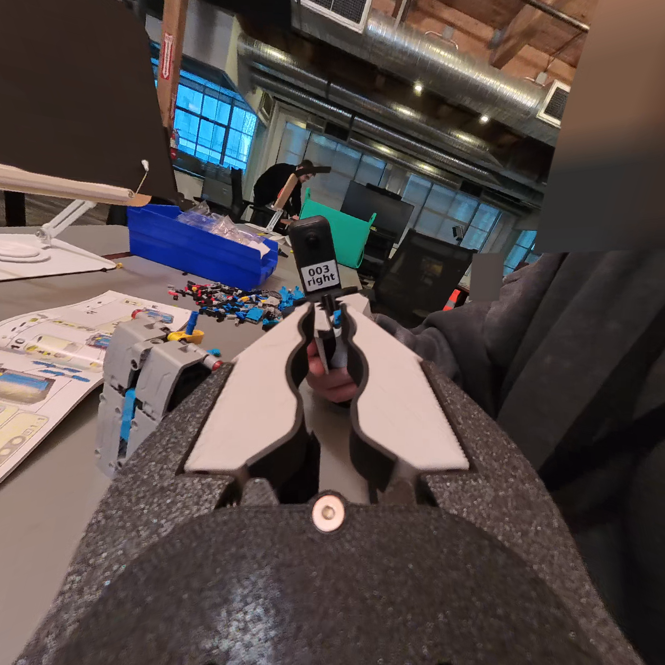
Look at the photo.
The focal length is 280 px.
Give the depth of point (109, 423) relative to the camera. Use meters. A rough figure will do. Roughly 0.18 m from the viewpoint.
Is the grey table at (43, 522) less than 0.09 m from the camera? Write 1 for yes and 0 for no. 0
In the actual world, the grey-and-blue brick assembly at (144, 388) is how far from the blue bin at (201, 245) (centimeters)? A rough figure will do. Approximately 51 cm.
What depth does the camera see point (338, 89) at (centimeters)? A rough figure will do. I'd estimate 442 cm.
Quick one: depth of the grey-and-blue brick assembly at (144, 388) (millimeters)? Depth: 163 mm.
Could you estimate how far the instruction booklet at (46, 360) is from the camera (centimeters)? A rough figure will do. The instruction booklet at (46, 360) sits about 25 cm away.
